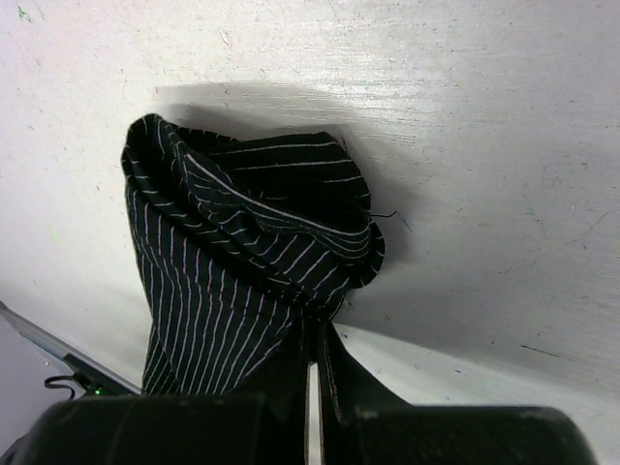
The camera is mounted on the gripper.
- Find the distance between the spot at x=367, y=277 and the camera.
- 4.5 inches
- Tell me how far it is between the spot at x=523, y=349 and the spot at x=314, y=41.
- 4.1 inches
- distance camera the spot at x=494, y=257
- 3.9 inches
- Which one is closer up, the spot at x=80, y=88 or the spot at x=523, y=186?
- the spot at x=523, y=186
